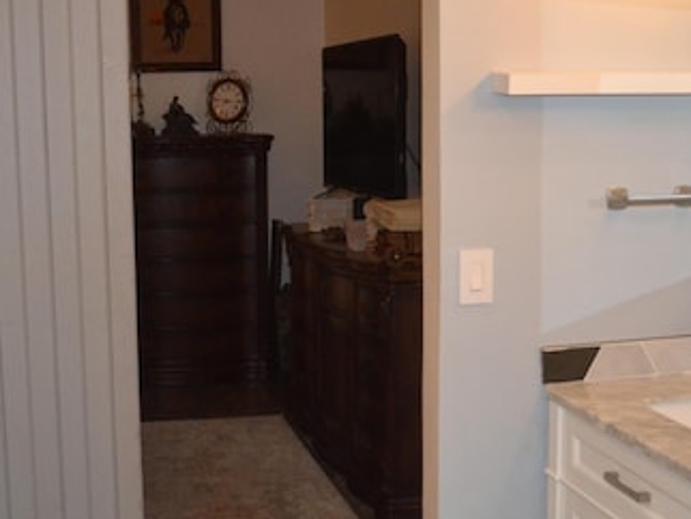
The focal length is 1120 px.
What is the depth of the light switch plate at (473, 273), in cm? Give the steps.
Edge pixels: (477, 247), (476, 305)
Actual span: about 13.2 cm
Apparent span = sqrt((477 - 476)^2 + (305 - 247)^2) = 58 px
Distance = focal length * actual span / apparent span = 1120 * 13.2 / 58 = 254.9 cm
